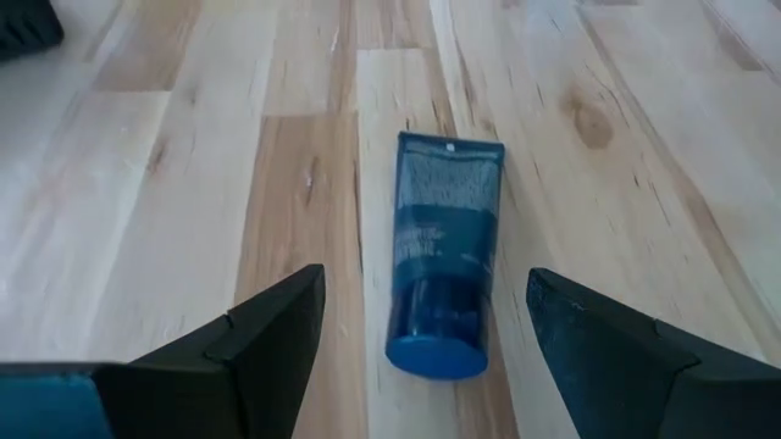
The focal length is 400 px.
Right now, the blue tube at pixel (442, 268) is one centimetre from the gripper tips.
